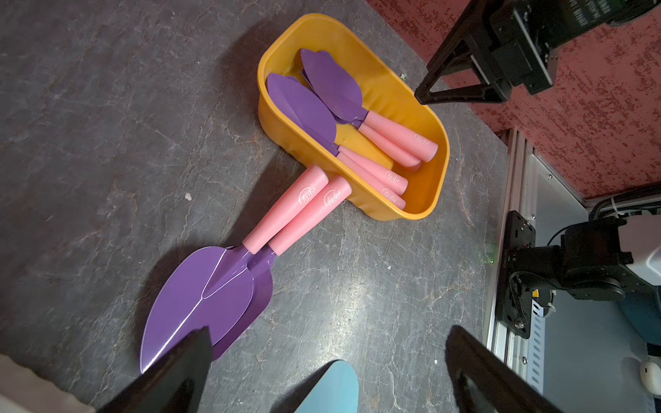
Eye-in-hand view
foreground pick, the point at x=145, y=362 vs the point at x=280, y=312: The point at x=145, y=362
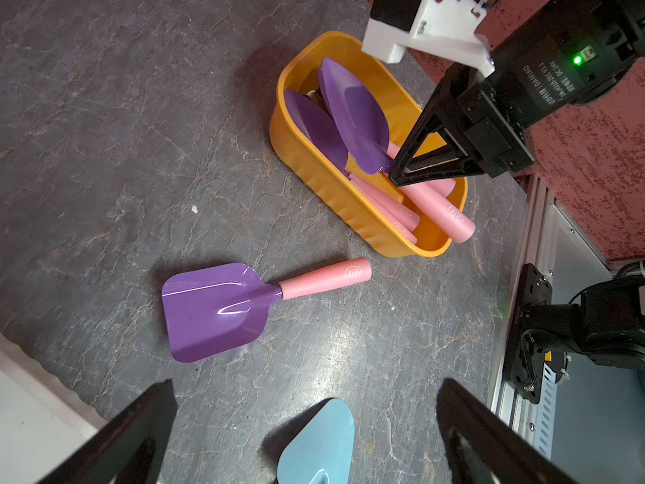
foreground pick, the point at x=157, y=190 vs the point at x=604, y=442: The point at x=157, y=190
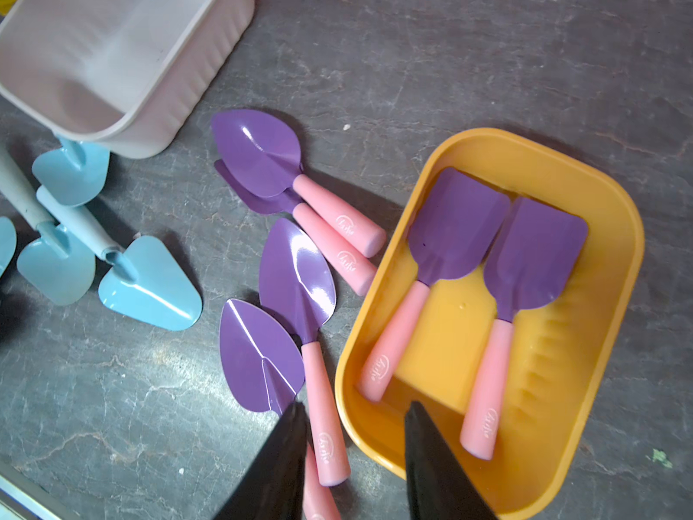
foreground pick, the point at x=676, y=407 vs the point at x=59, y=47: The point at x=676, y=407
